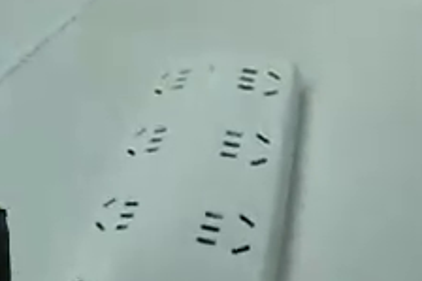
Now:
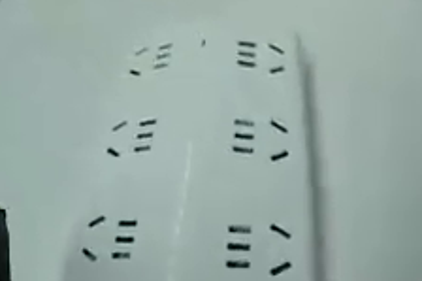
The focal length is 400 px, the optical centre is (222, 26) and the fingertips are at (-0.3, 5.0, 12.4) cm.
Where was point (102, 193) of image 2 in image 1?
[117, 182]
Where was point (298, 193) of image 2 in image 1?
[269, 192]
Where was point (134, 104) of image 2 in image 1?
[153, 116]
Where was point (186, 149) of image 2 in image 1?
[185, 152]
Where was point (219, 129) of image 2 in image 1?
[212, 137]
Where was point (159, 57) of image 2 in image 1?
[178, 80]
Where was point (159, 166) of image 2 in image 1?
[162, 164]
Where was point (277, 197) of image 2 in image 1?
[251, 194]
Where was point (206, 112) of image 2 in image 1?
[204, 124]
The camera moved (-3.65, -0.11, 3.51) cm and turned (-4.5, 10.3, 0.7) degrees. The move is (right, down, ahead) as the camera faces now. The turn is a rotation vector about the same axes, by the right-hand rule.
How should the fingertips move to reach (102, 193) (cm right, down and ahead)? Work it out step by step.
Match in image 1: (117, 182)
Lens distortion: large, but it mostly cancels out here
Corrected for the turn = (117, 182) rotated by (4.5, -10.3, -0.7) degrees = (42, 157)
Disparity in x = 42 - 102 = -60 px
Pixels from centre = 42 - 222 = -180 px
Depth = (focal length × move right - pixels from centre × move ahead) / disparity = (400 × (-3.65) - (-180) × 3.51) / (-60) = (-1460 - (-631.8)) / (-60) = -828.2 / (-60) = 13.8 cm
Right of the camera ≈ -4.5 cm
Down from the camera ≈ 6.3 cm
Offset = (right, down, depth) - fingertips = (-4.5, 6.3, 13.8) - (-0.3, 5.0, 12.4) = (-4.2, 1.3, 1.4) cm
Is that point where the fingertips would close? maybe
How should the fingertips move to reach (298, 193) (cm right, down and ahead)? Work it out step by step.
Match in image 1: (269, 192)
Lens distortion: large, but it mostly cancels out here
Corrected for the turn = (269, 192) rotated by (4.5, -10.3, -0.7) degrees = (198, 155)
Disparity in x = 198 - 298 = -100 px
Pixels from centre = 198 - 222 = -24 px
Depth = (focal length × move right - pixels from centre × move ahead) / disparity = (400 × (-3.65) - (-24) × 3.51) / (-100) = (-1460 - (-84.24)) / (-100) = -1375.76 / (-100) = 13.8 cm
Right of the camera ≈ 2.9 cm
Down from the camera ≈ 6.2 cm
Offset = (right, down, depth) - fingertips = (2.9, 6.2, 13.8) - (-0.3, 5.0, 12.4) = (3.2, 1.2, 1.4) cm
Is that point where the fingertips would close? maybe
